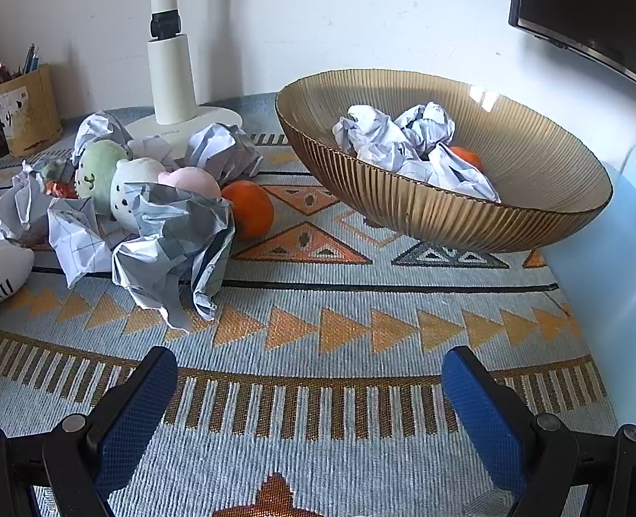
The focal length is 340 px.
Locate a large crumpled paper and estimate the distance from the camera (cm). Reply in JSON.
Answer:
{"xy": [173, 250], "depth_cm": 15.0}

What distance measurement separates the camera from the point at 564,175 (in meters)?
0.234

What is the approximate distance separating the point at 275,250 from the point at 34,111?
41.8cm

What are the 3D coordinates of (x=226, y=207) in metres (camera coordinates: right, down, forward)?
(-0.047, -0.026, 0.170)

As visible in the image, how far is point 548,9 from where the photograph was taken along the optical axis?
0.214 meters

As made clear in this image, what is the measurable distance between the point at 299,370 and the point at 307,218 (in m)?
0.119

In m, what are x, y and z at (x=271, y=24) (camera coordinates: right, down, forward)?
(-0.054, -0.278, 0.337)

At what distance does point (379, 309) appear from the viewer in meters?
0.186

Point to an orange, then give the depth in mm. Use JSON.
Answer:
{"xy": [248, 208], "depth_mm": 207}

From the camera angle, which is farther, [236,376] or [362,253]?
[362,253]

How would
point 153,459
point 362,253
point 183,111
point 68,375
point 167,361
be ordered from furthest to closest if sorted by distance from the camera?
point 183,111 → point 362,253 → point 68,375 → point 153,459 → point 167,361

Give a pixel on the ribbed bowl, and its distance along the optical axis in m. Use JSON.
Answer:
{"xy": [465, 216], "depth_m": 0.149}

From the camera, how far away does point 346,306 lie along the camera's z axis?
187mm

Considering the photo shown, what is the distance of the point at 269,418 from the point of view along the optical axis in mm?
137

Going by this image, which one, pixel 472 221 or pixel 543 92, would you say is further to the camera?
pixel 543 92

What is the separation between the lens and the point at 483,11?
12.02 inches

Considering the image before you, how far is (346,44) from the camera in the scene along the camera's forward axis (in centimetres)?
35.4

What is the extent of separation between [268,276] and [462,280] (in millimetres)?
121

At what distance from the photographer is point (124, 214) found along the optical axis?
0.189 meters

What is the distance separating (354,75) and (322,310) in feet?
0.826
